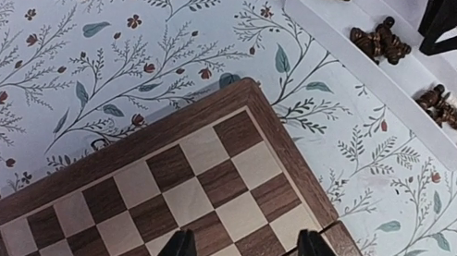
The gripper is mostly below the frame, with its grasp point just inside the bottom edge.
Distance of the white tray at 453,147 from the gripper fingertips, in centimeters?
roughly 25.3 cm

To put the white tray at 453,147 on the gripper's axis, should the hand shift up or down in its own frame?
down

